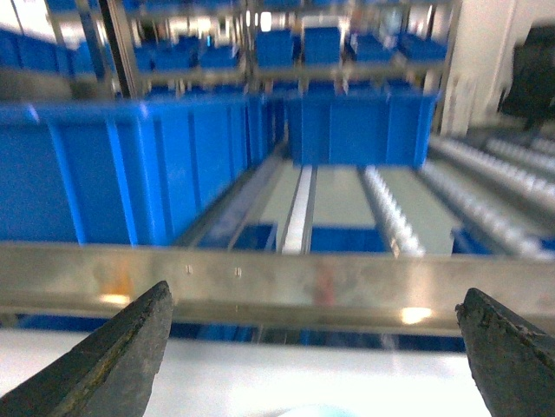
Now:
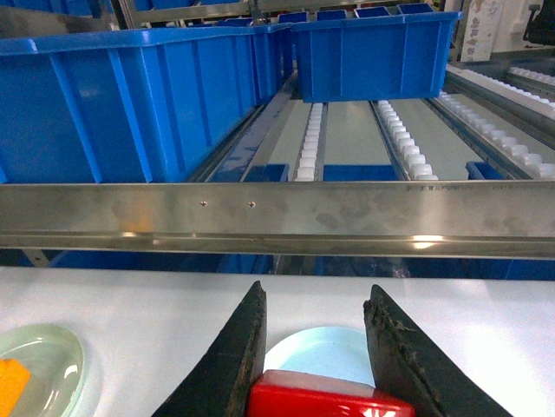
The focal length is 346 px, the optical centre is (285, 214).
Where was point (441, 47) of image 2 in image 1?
[423, 123]
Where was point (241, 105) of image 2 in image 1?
[232, 168]
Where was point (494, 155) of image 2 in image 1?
[478, 224]
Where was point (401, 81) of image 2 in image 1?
[386, 150]
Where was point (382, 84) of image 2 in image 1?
[369, 153]
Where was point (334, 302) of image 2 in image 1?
[320, 376]
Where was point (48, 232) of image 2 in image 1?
[23, 293]
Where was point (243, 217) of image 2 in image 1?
[228, 285]
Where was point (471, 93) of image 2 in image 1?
[453, 163]
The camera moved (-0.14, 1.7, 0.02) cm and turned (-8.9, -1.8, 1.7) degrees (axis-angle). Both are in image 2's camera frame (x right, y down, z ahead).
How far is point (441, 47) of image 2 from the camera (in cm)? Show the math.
Same point in image 1: (423, 123)
Lens distortion: small
With the camera's turn undone = (423, 123) rotated by (8.9, 1.8, -1.7) degrees = (440, 56)
Parallax in y = 56 - 47 = 9 px, too small to triangulate
Estimated depth ≈ 73.1 cm
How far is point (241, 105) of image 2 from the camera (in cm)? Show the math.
Same point in image 1: (232, 168)
Lens distortion: small
With the camera's turn undone = (232, 168) rotated by (8.9, 1.8, -1.7) degrees = (239, 114)
Parallax in y = 114 - 105 = 9 px, too small to triangulate
Estimated depth ≈ 65.8 cm
